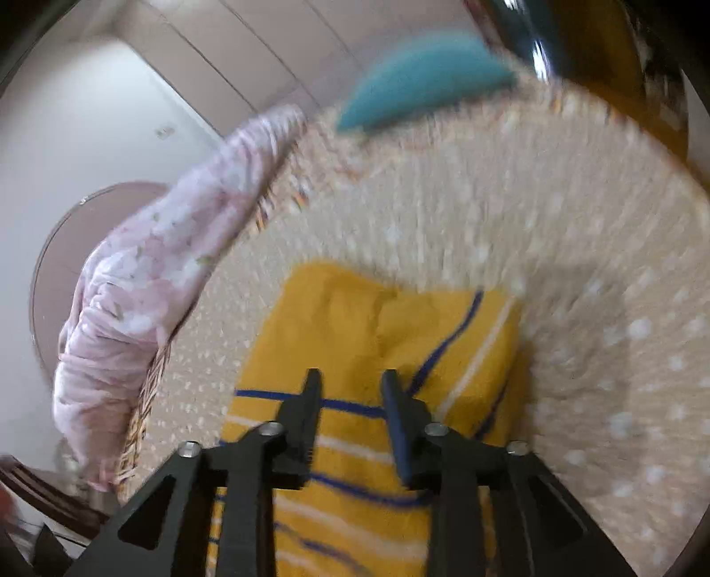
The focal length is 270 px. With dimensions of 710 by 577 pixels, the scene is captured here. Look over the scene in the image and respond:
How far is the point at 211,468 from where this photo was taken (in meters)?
0.06

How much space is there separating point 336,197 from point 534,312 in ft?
1.16

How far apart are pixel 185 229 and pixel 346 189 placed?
1.413ft

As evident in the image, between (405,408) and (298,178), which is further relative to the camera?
(298,178)

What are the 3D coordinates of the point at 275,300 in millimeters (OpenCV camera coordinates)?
(-100, -6, 355)

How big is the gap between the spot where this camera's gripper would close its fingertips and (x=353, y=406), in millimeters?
24

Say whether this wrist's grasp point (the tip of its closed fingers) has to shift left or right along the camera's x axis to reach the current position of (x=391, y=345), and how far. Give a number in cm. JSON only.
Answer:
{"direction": "right", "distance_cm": 2.3}

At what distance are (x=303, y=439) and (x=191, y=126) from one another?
2467 mm

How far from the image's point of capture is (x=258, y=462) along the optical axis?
62 mm

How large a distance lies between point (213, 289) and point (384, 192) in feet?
1.31

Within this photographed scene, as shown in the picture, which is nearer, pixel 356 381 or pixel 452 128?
pixel 356 381

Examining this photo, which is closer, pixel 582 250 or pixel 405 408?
pixel 405 408

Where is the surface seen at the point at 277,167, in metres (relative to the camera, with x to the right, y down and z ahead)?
(-0.262, -0.489, 0.861)

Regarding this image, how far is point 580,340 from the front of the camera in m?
0.13

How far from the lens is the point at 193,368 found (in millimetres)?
397

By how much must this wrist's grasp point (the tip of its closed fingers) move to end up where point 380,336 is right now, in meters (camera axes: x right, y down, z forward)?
(0.017, -0.018, 0.034)

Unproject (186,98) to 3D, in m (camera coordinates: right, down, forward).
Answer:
(-1.364, -1.717, 1.453)

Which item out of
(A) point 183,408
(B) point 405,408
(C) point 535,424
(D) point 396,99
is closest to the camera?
(B) point 405,408

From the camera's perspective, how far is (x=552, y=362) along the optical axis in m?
0.13

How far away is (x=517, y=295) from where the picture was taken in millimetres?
170

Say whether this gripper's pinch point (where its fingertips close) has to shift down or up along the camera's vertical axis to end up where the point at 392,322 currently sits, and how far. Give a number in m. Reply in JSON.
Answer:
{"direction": "up", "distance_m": 0.026}

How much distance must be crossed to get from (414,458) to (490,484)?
0.03 metres

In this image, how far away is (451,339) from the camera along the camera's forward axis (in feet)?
0.46

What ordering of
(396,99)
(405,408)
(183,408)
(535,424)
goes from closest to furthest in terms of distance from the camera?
(405,408)
(535,424)
(183,408)
(396,99)

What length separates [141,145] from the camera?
1.22 metres

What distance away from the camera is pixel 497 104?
34.0 cm

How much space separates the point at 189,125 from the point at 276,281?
2201 millimetres
